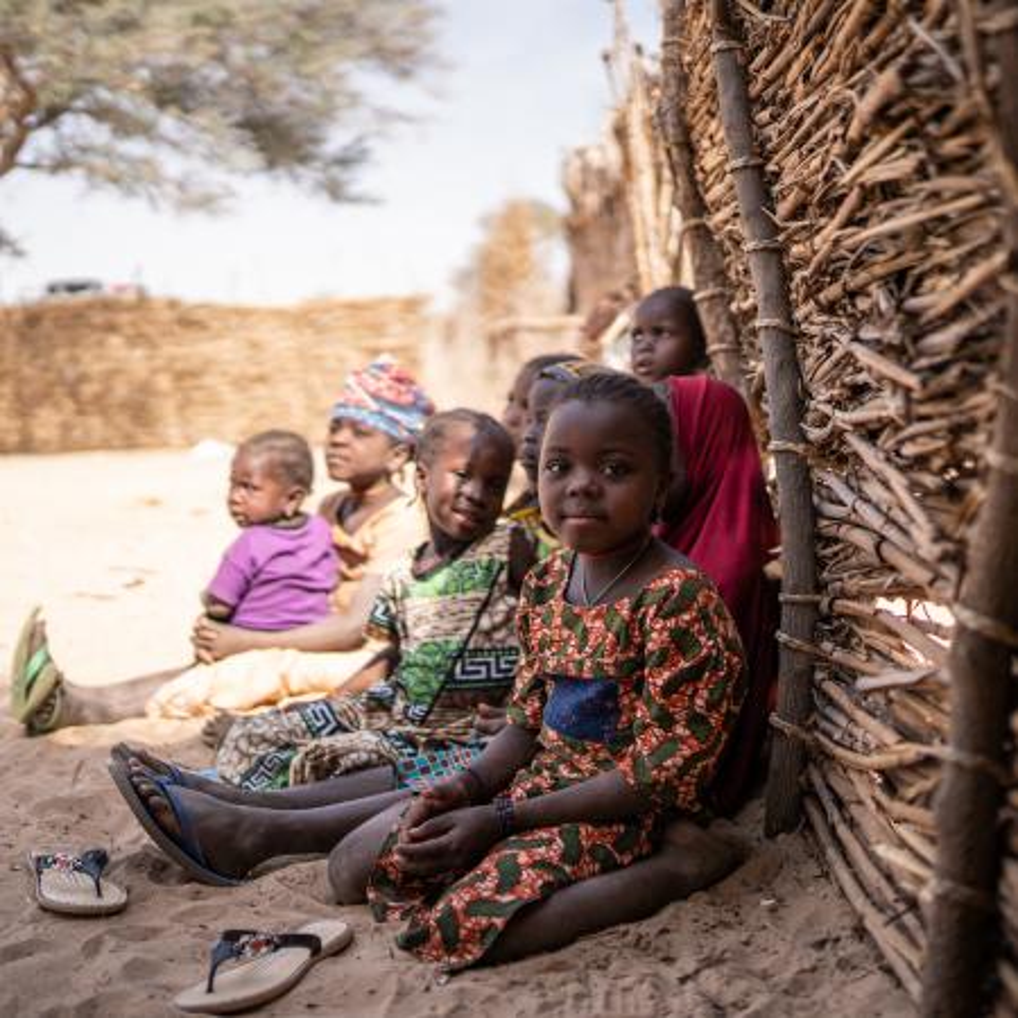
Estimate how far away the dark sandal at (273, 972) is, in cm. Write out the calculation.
Endpoints: (174, 1003), (352, 929)
Physical span ~ 41.3 cm
Span in the image = sqrt((352 - 174)**2 + (1003 - 929)**2) = 193 px
Focal length ~ 1100 px
Depth = focal length * physical span / span in the image = 1100 * 41.3 / 193 = 235.4 cm
